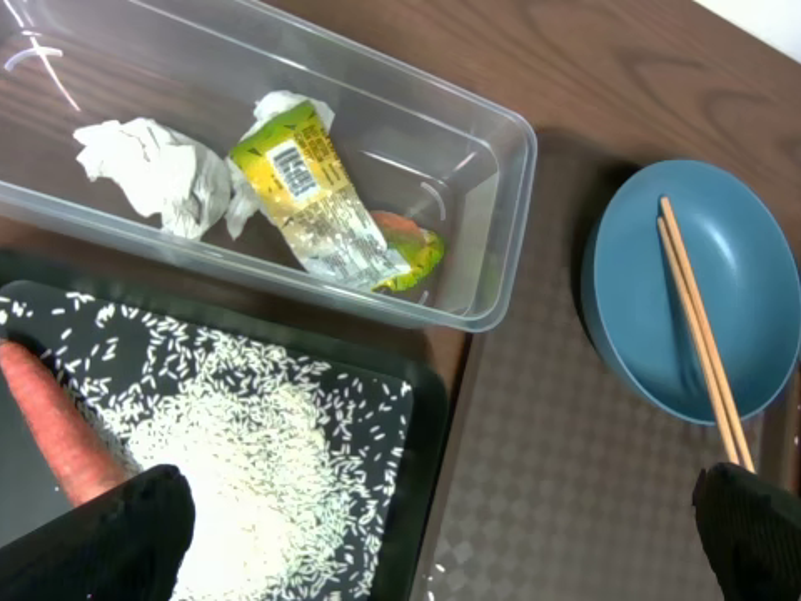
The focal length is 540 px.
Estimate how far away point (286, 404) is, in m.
0.337
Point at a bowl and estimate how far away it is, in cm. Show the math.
Position in the image: (743, 261)
Edge pixels: (639, 392), (756, 196)
Size in the image = √((756 - 639)² + (392 - 196)²) = 228 px
Actual size ≈ 18.8 cm
Distance from the camera = focal length · actual size / size in the image = 540 · 18.8 / 228 = 44.5 cm
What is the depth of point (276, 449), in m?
0.331
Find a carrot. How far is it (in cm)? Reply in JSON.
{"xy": [87, 469], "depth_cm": 27.8}
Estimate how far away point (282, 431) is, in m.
0.334
